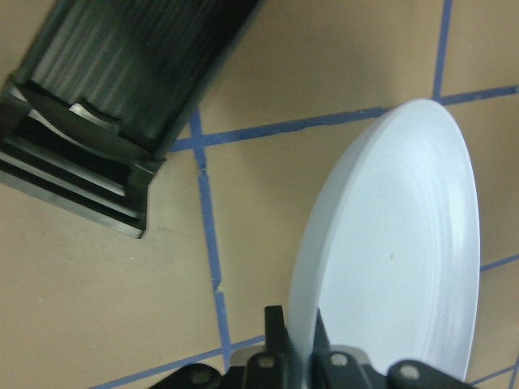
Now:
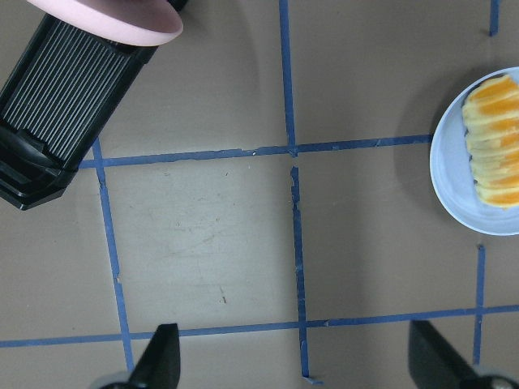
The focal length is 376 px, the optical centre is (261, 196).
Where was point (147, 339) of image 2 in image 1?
[252, 344]
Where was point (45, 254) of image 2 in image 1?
[117, 276]
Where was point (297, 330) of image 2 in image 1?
hidden
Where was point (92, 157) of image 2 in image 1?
[188, 135]
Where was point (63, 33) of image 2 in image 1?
out of view
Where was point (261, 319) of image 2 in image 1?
hidden
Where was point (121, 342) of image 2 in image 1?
[221, 356]
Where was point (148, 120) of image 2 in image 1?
[270, 73]
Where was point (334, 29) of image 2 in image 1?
out of view
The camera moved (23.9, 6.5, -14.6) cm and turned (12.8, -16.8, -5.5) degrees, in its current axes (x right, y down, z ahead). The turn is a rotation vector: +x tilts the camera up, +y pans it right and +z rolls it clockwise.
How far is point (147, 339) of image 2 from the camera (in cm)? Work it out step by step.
In image 1: (252, 344)
Lens distortion: small
With the camera's turn undone = (252, 344) rotated by (-12.8, 16.8, 5.5) degrees = (350, 464)
Parallax in x = 350 - 147 = 203 px
Pixels from centre = 350 - 261 = 89 px
Depth = (focal length · move right - pixels from centre · move ahead) / parallax = (376 · 23.9 - 89 · (-14.6)) / 203 = (8986.4 - (-1299.4)) / 203 = 10285.8 / 203 = 50.7 cm
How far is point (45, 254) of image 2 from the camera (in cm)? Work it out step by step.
In image 1: (117, 276)
Lens distortion: small
With the camera's turn undone = (117, 276) rotated by (-12.8, 16.8, 5.5) degrees = (217, 352)
Parallax in x = 217 - 45 = 172 px
Pixels from centre = 217 - 261 = -44 px
Depth = (focal length · move right - pixels from centre · move ahead) / parallax = (376 · 23.9 - (-44) · (-14.6)) / 172 = (8986.4 - 642.4) / 172 = 8344 / 172 = 48.5 cm
